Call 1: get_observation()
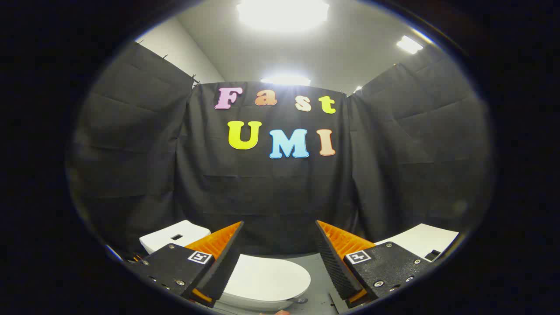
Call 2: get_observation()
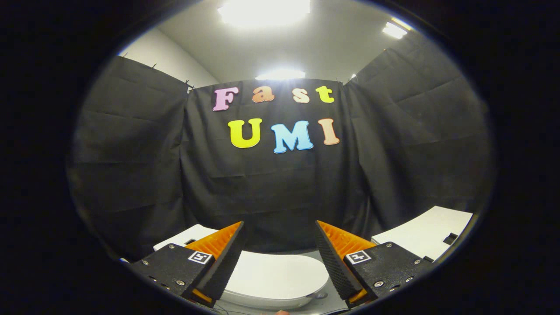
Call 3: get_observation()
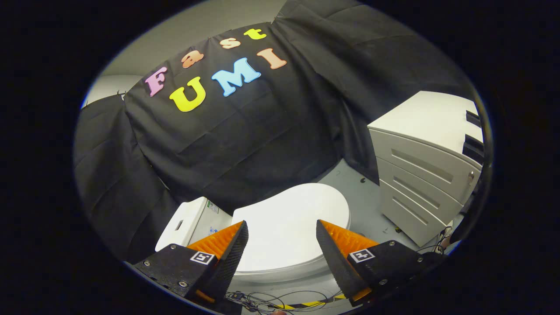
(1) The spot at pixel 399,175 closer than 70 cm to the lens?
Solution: Yes
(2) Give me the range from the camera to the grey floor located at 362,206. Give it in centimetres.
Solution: 73.2 cm
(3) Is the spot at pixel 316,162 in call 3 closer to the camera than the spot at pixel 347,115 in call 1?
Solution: Yes
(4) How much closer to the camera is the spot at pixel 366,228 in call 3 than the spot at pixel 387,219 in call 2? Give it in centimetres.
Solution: 16.8 cm
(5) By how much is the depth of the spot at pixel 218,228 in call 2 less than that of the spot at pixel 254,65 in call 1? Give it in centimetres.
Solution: 146.0 cm
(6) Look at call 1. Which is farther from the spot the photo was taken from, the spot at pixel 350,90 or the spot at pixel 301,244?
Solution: The spot at pixel 350,90
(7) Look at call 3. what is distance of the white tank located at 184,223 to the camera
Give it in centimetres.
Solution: 37.1 cm
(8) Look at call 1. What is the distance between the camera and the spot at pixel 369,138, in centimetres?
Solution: 110.7 cm
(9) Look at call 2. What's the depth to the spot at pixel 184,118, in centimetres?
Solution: 114.8 cm
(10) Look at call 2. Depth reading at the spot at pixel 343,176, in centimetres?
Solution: 123.6 cm
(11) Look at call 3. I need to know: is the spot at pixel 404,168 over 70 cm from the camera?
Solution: No
